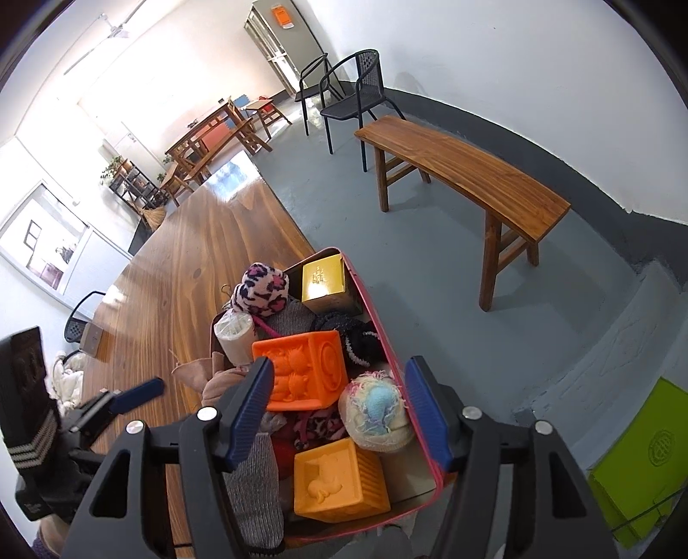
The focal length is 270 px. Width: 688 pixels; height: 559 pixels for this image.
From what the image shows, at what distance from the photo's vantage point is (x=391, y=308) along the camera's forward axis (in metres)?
1.11

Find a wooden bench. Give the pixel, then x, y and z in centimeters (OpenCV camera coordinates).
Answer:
[463, 172], at (39.3, -37.9, 70.0)

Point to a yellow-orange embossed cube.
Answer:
[340,482]

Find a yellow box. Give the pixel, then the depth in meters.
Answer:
(322, 280), 0.242 meters

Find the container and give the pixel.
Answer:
[386,344]

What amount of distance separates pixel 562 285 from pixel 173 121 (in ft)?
16.67

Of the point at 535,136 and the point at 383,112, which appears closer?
the point at 535,136

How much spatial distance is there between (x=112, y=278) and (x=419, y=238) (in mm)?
3171

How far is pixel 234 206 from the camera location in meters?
0.51

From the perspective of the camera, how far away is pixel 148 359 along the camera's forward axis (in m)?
0.39

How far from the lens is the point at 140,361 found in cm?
40.3

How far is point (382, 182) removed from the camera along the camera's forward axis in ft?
4.01

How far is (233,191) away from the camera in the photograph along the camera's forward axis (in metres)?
0.56

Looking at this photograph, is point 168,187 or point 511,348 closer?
point 511,348

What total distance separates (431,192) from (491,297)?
29.58 inches

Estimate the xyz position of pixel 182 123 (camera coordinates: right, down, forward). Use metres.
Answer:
(-2.571, -2.806, 3.131)

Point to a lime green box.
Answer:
[644,456]

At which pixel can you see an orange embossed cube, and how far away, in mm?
[301, 369], 174 mm

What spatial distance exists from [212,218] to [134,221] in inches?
149.19

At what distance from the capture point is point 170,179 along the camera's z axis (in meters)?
2.71

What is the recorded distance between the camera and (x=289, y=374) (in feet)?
0.58

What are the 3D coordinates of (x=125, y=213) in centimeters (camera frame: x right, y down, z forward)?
(-313.2, -117.6, 282.0)

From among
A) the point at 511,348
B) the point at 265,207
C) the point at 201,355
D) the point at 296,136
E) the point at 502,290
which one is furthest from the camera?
the point at 296,136
